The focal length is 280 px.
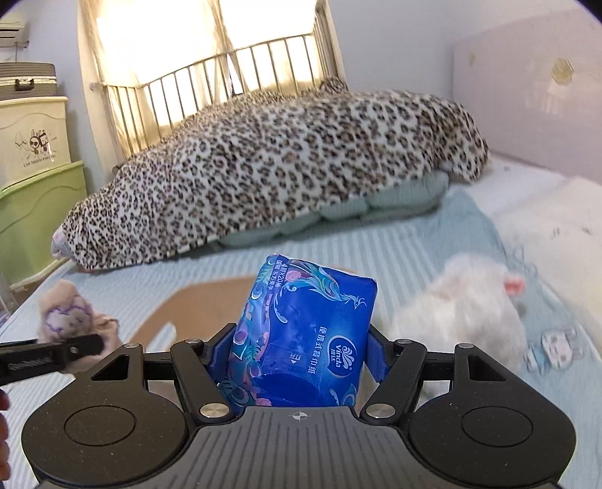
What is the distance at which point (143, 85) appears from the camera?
62.63 inches

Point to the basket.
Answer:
(203, 305)

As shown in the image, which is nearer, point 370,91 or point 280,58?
point 370,91

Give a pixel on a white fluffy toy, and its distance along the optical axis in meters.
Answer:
(463, 312), 0.237 meters

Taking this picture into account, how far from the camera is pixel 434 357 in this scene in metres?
0.085

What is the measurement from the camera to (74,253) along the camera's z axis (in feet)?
2.615

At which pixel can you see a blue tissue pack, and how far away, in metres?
(305,339), 0.113 metres

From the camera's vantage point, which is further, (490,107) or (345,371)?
(490,107)

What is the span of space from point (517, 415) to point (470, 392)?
0.61 inches

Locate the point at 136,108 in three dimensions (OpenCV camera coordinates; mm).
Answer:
(-1205, -1142, 1569)

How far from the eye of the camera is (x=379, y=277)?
0.522 m

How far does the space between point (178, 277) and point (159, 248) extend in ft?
0.503

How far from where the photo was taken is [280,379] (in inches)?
4.15

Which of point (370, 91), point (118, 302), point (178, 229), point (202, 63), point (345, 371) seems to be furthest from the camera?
point (202, 63)

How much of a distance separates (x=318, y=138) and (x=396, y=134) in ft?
0.634

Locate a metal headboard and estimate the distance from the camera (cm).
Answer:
(210, 94), 168.6 cm

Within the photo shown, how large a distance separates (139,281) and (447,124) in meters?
0.960

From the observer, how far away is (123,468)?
3.3 centimetres

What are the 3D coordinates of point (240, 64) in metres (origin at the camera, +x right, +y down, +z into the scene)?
(-0.417, -1.397, 1.582)

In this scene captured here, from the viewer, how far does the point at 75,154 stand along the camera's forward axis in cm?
119.8

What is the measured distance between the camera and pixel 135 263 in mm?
811
